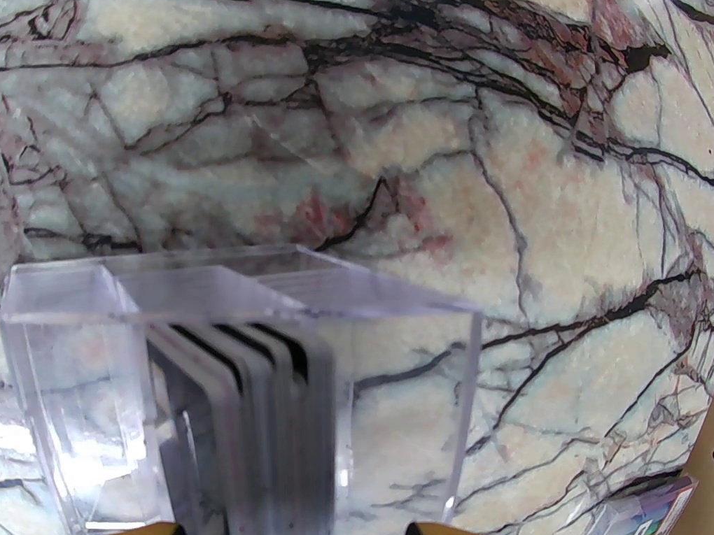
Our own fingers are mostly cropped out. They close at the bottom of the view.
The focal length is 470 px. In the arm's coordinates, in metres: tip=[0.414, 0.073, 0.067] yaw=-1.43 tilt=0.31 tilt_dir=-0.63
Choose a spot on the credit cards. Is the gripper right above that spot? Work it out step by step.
Credit cards: pixel (267, 419)
Where the gripper would land: (311, 508)
Error right in the image ≈ -0.008 m
Error up in the image ≈ 0.024 m
Image right, in the arm's axes = (cos(yaw), sin(yaw)) = (cos(-1.43), sin(-1.43)) = (0.140, -0.990)
Image up, in the arm's axes = (-sin(yaw), cos(yaw)) = (0.990, 0.140)
Move = error right × image right + error up × image up = -0.008 × (0.140, -0.990) + 0.024 × (0.990, 0.140) = (0.023, 0.011) m
Goal = tip + move = (0.414, 0.073) + (0.023, 0.011) = (0.437, 0.084) m
Length of the move = √(0.023² + 0.011²) = 0.025 m
Lined up (within 0.02 m)? 0.025 ≥ 0.02, so no
